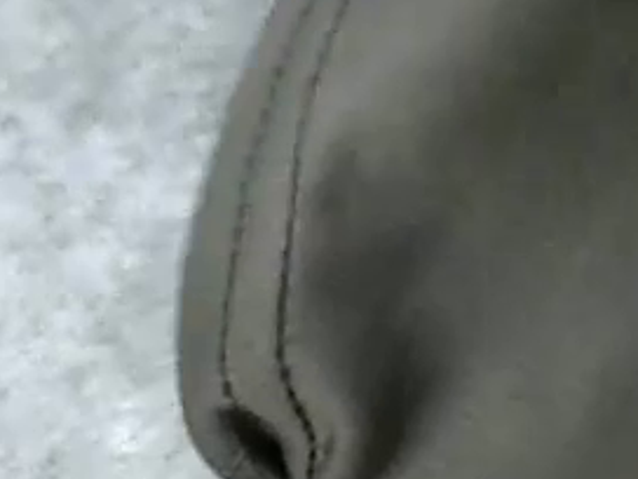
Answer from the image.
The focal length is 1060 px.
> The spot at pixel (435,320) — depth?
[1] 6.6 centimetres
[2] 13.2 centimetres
2
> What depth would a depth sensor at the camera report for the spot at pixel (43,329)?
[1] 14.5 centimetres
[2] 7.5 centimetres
1
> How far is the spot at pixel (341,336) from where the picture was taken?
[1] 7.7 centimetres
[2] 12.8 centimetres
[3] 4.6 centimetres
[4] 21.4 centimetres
2
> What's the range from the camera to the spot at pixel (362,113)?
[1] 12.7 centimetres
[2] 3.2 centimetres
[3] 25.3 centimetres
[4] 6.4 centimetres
1
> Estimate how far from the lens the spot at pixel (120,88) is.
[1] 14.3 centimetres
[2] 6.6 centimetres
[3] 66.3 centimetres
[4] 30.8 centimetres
1
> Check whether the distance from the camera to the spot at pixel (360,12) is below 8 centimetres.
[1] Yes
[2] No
2
